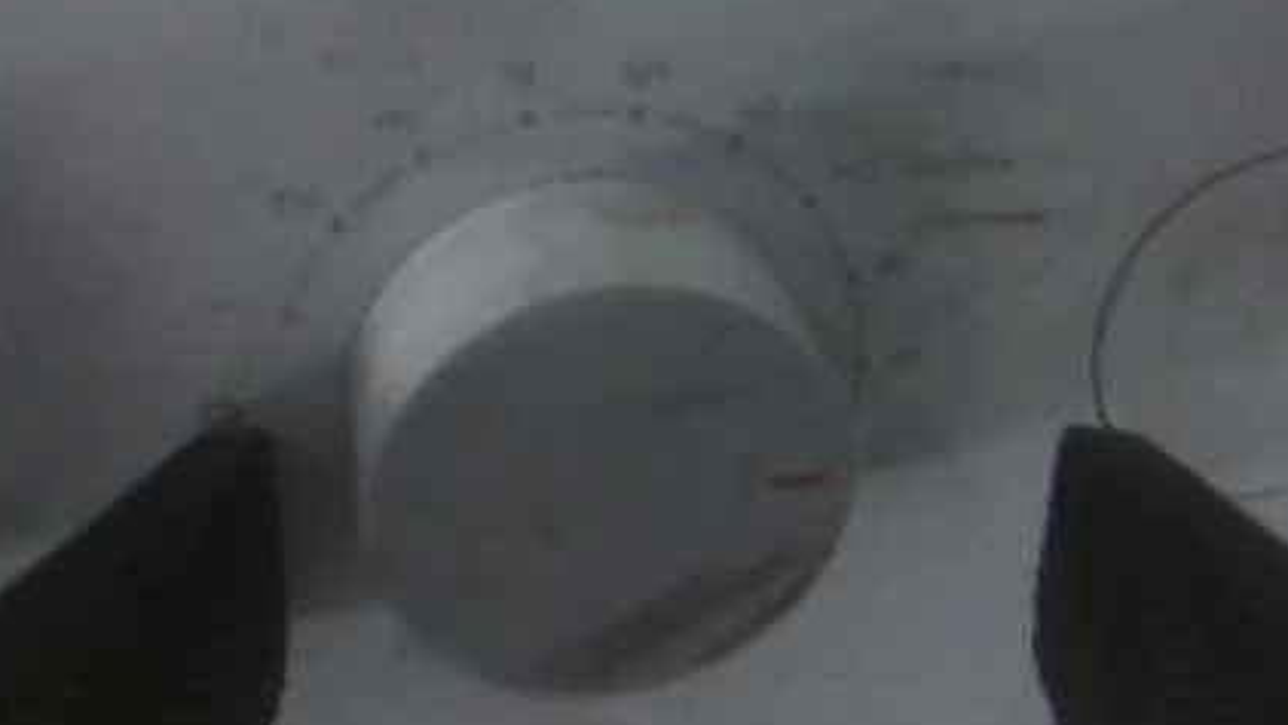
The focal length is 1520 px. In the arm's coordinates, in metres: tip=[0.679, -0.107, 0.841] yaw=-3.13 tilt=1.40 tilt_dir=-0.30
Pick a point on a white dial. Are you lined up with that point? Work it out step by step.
White dial: pixel (601, 429)
Where the gripper would land if lowered straight down: (654, 550)
Error right in the image ≈ 0.009 m, after correcting for the viewing angle (in raw pixels, the point is left of the landing spot)
Error up in the image ≈ 0.012 m
Image right, in the arm's axes = (cos(yaw), sin(yaw)) = (cos(-3.13), sin(-3.13)) = (-1.000, -0.012)
Image up, in the arm's axes = (-sin(yaw), cos(yaw)) = (0.012, -1.000)
Move = error right × image right + error up × image up = 0.009 × (-1.000, -0.012) + 0.012 × (0.012, -1.000) = (-0.009, -0.012) m
Target = tip + move = (0.679, -0.107) + (-0.009, -0.012) = (0.670, -0.119) m
Length of the move = √((-0.009)² + (-0.012)²) = 0.015 m
Lined up (within 0.02 m)? 0.015 < 0.02, so yes
